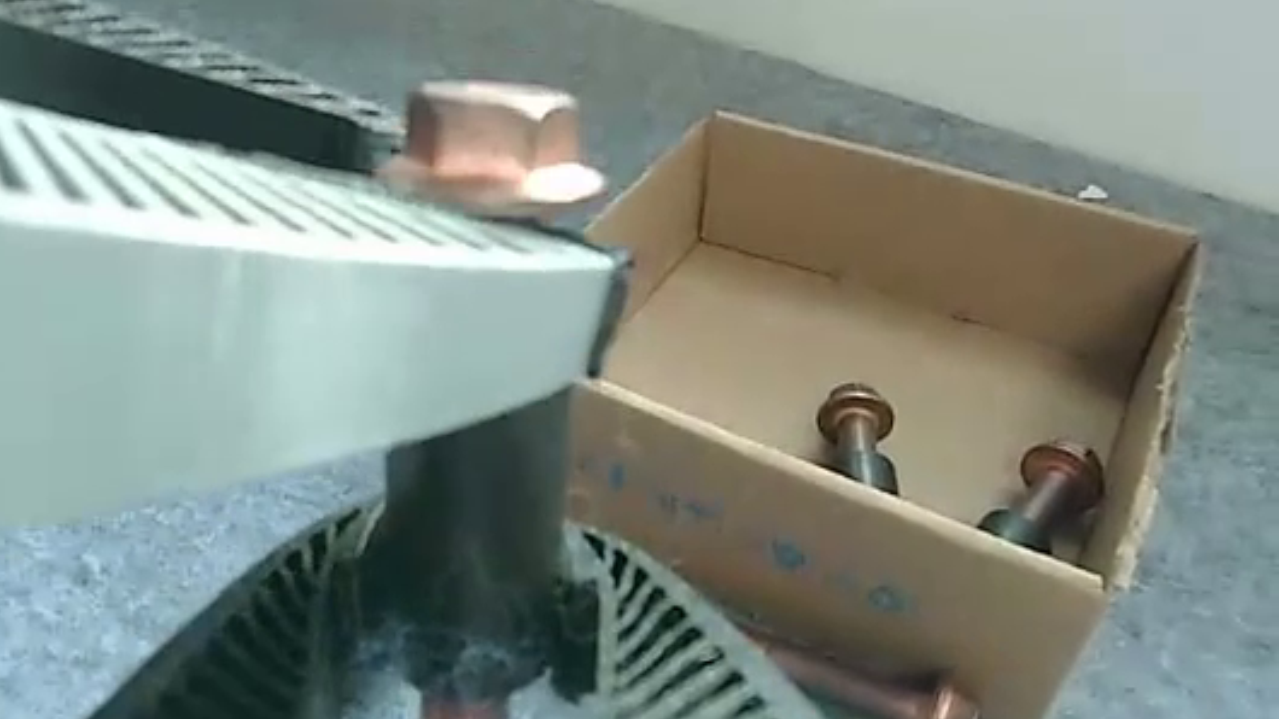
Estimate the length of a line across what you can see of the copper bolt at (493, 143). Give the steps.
True size ≈ 1.2 cm
Opposite edges: (488, 213), (498, 83)
Apparent size = sqrt((498 - 488)^2 + (213 - 83)^2) = 130 px
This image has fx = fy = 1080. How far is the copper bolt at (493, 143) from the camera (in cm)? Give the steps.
Depth = focal length * true size / apparent size = 1080 * 1.2 / 130 = 10.0 cm
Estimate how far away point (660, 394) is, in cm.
33.3
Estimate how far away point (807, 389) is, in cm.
33.3
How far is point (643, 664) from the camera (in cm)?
9.8
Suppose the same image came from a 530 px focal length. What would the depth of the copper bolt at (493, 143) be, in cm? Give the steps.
Depth = focal length * true size / apparent size = 530 * 1.2 / 130 = 4.9 cm
